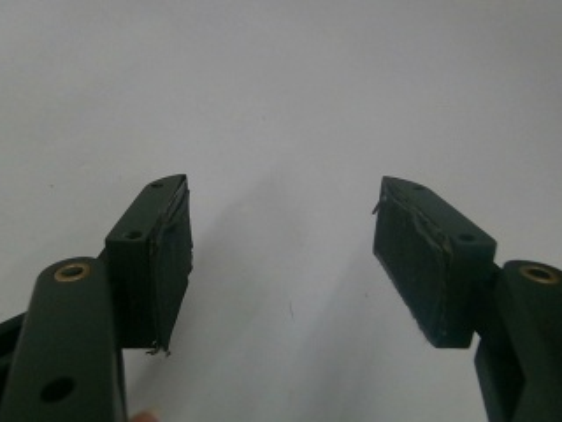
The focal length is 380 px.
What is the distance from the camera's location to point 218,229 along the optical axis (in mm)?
137

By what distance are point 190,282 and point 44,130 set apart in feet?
0.252

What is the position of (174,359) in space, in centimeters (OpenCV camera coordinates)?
(-3.3, 4.7, 11.8)

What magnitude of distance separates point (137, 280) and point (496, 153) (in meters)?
0.178

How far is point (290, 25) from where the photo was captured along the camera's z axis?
0.184m

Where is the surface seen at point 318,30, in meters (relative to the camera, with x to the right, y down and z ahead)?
(0.018, -0.088, 0.187)

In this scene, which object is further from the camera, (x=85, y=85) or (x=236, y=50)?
(x=236, y=50)

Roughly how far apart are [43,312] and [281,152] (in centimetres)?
11.0

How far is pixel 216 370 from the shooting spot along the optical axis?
120mm

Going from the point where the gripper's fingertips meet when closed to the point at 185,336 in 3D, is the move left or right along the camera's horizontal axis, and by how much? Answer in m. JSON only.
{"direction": "left", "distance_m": 0.030}

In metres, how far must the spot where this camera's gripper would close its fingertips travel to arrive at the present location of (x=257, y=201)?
0.038

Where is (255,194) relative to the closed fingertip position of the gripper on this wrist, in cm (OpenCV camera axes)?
(-0.9, -0.2, 3.8)

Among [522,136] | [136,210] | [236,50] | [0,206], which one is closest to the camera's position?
[136,210]

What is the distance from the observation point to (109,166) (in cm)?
13.5

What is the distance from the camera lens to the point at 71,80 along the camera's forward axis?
0.470 feet

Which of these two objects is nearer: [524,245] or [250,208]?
[250,208]

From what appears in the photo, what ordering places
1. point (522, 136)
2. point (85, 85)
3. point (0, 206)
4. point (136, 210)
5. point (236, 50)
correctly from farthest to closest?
1. point (522, 136)
2. point (236, 50)
3. point (85, 85)
4. point (0, 206)
5. point (136, 210)

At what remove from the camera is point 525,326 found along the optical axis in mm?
61

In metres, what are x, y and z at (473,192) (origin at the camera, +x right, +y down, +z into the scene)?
(0.086, -0.008, 0.176)

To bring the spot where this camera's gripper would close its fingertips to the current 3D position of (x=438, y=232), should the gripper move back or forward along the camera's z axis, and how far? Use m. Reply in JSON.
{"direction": "back", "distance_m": 0.028}

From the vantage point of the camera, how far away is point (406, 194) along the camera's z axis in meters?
0.095

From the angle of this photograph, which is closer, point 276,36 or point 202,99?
point 202,99

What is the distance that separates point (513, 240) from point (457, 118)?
0.205ft

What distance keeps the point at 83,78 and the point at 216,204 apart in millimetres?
74

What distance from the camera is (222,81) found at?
0.162 meters

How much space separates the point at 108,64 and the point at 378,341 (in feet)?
0.491

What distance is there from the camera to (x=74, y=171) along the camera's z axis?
131 millimetres
